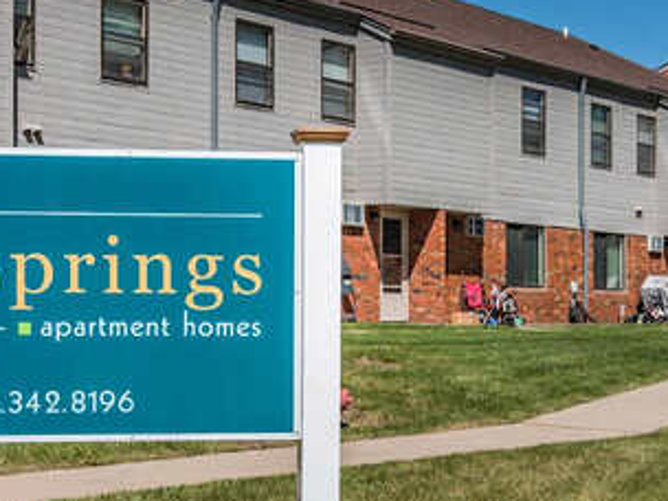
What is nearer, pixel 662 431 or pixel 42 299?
pixel 42 299

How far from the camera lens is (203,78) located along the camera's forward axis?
20.4 meters

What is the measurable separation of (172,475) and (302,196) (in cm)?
503

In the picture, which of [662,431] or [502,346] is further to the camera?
[502,346]

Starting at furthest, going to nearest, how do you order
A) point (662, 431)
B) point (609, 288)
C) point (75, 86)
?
point (609, 288)
point (75, 86)
point (662, 431)

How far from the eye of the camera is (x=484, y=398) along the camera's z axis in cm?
1247

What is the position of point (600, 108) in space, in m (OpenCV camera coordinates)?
(6.34, -3.37, 29.47)

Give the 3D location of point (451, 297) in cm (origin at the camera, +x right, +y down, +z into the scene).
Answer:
(239, 97, 2500)

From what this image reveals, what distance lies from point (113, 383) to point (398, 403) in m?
8.43

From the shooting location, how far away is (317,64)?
22.4 meters

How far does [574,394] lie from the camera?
13393 millimetres

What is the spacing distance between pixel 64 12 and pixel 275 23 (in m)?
4.38

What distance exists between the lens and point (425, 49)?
24.2 meters

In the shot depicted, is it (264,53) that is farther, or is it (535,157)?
(535,157)

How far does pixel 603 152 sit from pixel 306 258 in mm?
26781

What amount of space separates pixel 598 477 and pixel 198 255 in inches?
210

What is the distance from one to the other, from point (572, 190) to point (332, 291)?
25.2m

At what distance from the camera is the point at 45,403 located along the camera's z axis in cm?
359

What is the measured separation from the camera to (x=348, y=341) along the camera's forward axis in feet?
49.2

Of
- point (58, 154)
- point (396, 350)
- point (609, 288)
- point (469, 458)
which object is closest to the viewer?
point (58, 154)

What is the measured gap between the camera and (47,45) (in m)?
18.2

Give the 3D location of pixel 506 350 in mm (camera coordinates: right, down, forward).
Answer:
(2208, 1285, 15732)

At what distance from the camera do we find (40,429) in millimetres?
3581
